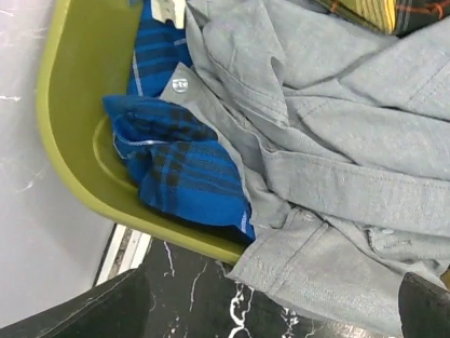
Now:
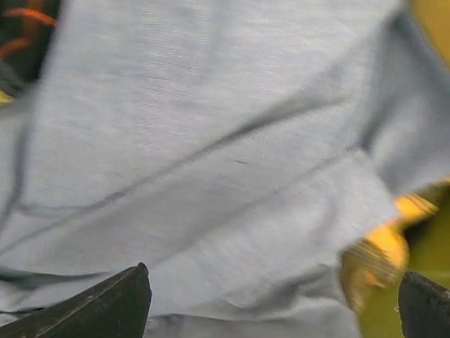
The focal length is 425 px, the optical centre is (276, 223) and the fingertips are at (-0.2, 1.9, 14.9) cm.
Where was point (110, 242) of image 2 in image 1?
[360, 133]
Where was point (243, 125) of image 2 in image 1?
out of view
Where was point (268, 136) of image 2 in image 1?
out of view
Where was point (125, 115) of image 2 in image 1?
[440, 74]
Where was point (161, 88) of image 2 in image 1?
out of view
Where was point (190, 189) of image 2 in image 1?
[428, 137]
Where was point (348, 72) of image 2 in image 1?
out of view
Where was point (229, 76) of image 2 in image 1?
out of view
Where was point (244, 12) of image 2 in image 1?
out of view
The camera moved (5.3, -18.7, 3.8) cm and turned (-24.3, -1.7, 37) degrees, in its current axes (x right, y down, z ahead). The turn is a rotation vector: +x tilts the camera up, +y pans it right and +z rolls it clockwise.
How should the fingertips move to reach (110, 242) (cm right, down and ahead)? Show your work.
Match in image 1: (360, 133)
Lens distortion: small
Without the rotation = (360, 133) rotated by (24.3, 1.7, -37) degrees = (239, -125)
Shift in y = -125 - 242 = -367 px
Pixels from centre = -125 - 223 = -348 px
Depth = (focal length * move down - pixels from centre * move ahead) / shift = (425 * (-18.7) - (-348) * 3.8) / (-367) = (-7947.5 - (-1322.4)) / (-367) = -6625.1 / (-367) = 18.1 cm
Right of the camera = (x - centre x) * depth / focal length = (110 - 276) * 18.1 / 425 = -7.1 cm
Down from the camera = (y - centre y) * depth / focal length = (242 - 223) * 18.1 / 425 = 0.8 cm
From the fingertips = (right, down, depth) - fingertips = (-7.1, 0.8, 18.1) - (-0.2, 1.9, 14.9) = (-6.9, -1.1, 3.2) cm
Between the fingers? no
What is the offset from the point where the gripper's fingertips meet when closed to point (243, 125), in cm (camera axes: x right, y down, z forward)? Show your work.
Match in image 1: out of view, so can't triangulate
Estimated depth ~ 16.5 cm
Right of the camera = (x - centre x) * depth / focal length = (243 - 276) * 16.5 / 425 = -1.3 cm
Down from the camera = (y - centre y) * depth / focal length = (125 - 223) * 16.5 / 425 = -3.8 cm
From the fingertips = (right, down, depth) - fingertips = (-1.3, -3.8, 16.5) - (-0.2, 1.9, 14.9) = (-1.1, -5.7, 1.6) cm
Between the fingers? no
